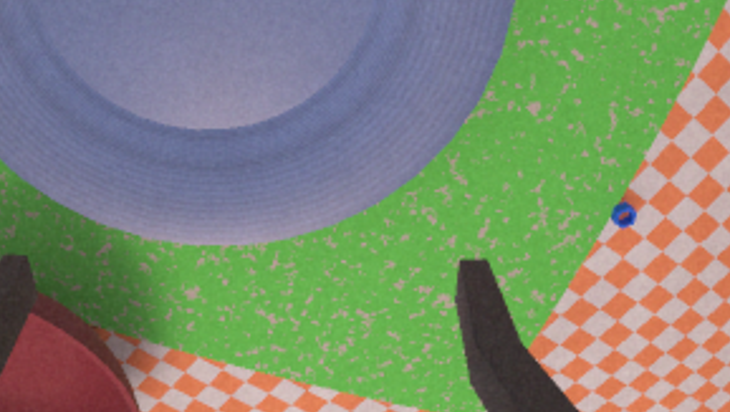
the nut at (622, 221) depth from viewpoint (inches):
12.9
the bowl at (31, 410) depth from viewpoint (inches):
14.9
the spot at (703, 256) depth from viewpoint (inches):
13.6
the spot at (658, 322) depth from viewpoint (inches):
14.4
the spot at (248, 395) depth from viewpoint (inches):
15.1
the spot at (680, 271) depth from viewpoint (inches):
13.8
the spot at (8, 370) observed depth (inches):
14.4
